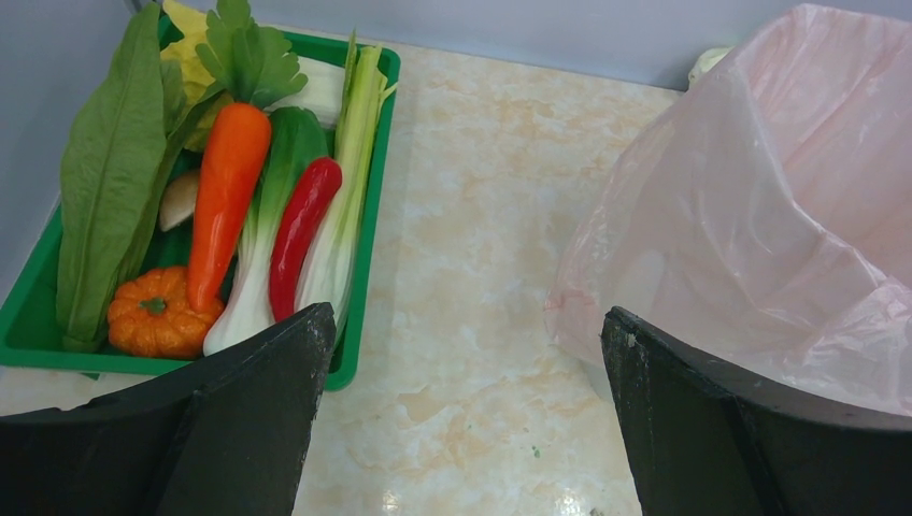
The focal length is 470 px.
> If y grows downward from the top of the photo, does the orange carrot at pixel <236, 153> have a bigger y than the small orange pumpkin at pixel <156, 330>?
no
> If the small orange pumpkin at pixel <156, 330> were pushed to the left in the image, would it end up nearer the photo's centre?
no
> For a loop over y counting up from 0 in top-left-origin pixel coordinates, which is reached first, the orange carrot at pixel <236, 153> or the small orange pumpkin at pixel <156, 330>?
the orange carrot
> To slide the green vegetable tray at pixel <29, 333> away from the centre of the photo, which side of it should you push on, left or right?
right
